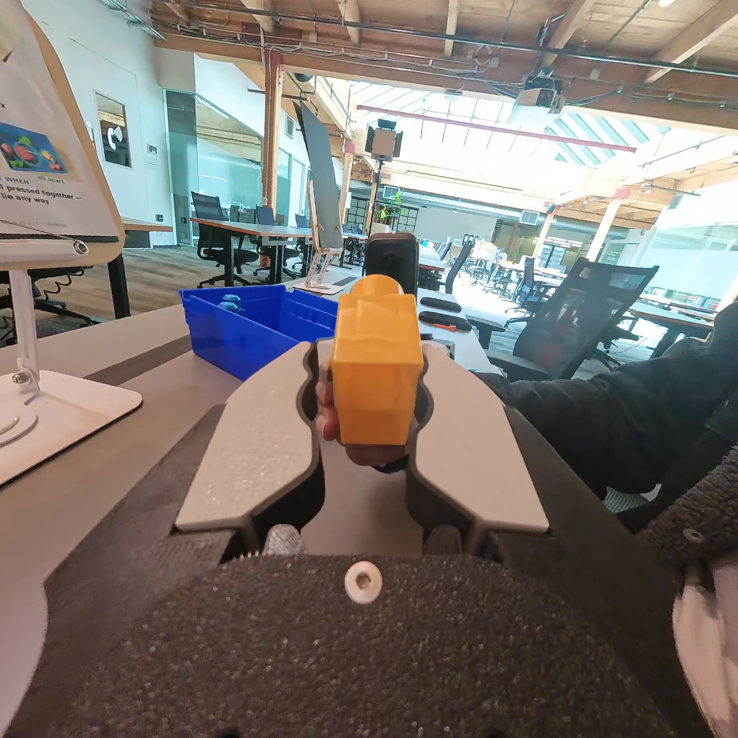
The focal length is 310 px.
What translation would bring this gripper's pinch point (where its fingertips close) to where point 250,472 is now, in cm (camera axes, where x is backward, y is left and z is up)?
(7.3, 2.6, -3.3)

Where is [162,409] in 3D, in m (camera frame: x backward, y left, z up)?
(-0.362, 0.242, -0.048)

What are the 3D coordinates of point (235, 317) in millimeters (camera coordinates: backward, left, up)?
(-406, 175, 68)

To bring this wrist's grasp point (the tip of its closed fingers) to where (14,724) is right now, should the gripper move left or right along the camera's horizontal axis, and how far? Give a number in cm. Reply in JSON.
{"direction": "left", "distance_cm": 4.3}

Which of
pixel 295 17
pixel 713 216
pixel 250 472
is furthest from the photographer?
pixel 713 216

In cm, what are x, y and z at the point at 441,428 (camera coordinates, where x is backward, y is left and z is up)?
(-8.4, -2.0, -1.6)

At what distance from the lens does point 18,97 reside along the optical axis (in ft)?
0.90

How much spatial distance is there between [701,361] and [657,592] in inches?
8.57

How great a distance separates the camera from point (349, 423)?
12.9 cm

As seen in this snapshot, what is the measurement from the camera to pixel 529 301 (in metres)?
4.27

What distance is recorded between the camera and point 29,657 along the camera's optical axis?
16.1 centimetres

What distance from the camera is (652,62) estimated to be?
3166mm

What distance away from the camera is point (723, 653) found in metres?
0.20

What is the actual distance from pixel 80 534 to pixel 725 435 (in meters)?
0.51

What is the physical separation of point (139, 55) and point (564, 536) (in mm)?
7112

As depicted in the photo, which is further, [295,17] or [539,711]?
[295,17]

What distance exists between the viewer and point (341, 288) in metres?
1.35

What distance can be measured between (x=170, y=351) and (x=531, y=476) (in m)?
0.56

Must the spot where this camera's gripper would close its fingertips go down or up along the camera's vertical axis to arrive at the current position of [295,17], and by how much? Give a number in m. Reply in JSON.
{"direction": "up", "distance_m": 4.051}

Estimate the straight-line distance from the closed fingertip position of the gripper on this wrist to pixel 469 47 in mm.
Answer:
5745

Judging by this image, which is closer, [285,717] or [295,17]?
[285,717]

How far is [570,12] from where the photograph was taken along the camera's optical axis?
3101mm

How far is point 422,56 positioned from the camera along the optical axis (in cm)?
405.9

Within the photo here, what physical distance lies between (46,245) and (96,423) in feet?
0.56

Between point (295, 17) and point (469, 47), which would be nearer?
point (295, 17)

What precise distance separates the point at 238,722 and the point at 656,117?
605.2 centimetres

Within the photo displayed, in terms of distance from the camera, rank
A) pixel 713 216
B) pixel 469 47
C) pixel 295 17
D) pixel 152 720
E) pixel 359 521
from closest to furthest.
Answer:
1. pixel 152 720
2. pixel 359 521
3. pixel 295 17
4. pixel 469 47
5. pixel 713 216
